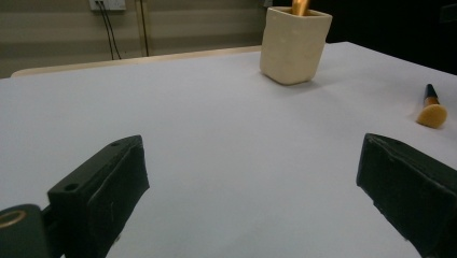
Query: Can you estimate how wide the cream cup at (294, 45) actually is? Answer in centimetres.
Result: 9.5
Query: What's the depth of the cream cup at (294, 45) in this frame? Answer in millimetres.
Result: 348
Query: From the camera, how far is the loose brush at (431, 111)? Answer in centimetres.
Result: 31.4
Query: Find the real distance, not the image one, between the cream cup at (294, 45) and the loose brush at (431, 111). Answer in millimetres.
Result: 205
